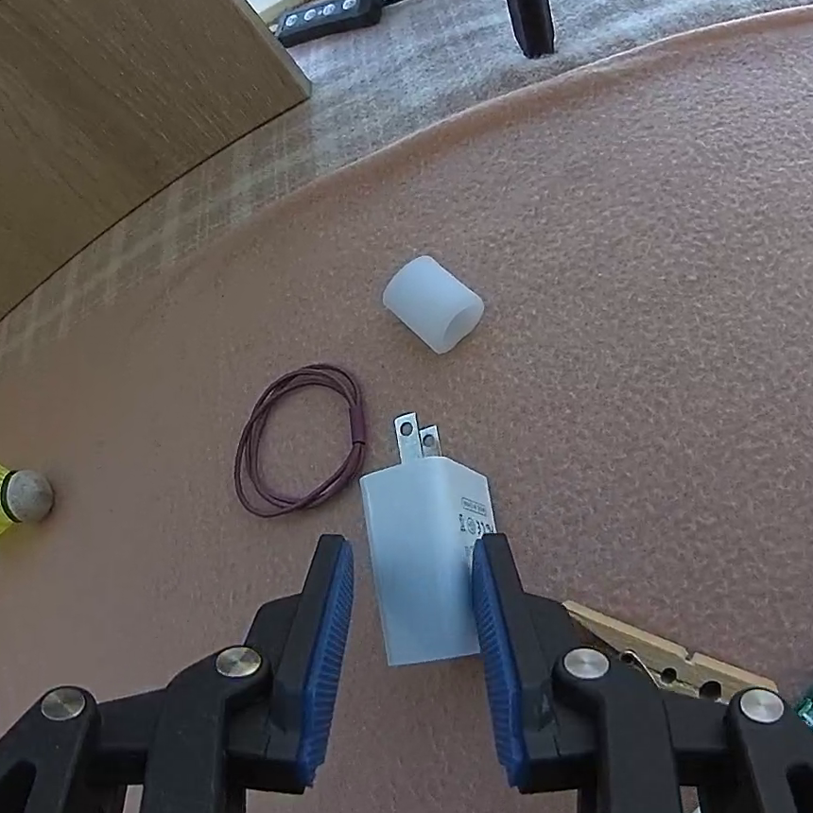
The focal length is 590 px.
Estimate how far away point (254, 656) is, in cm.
7.9
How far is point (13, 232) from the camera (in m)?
0.301
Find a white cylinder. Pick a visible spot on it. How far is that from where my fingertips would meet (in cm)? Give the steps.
Where the fingertips would meet: at (414, 563), depth ≈ 12.9 cm
White cylinder: at (431, 302), depth ≈ 17.6 cm
Ahead = object depth − fingertip depth = 17.6 − 12.9 = 4.7 cm
Right of the fingertips ≈ 0.6 cm
Down from the fingertips ≈ -6.7 cm
Distance = √(ahead² + right² + down²) = √(4.7² + 0.6² + (-6.7)²) = 8.2 cm
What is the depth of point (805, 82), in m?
0.148
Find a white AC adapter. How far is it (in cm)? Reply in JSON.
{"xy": [425, 507], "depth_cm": 12.9}
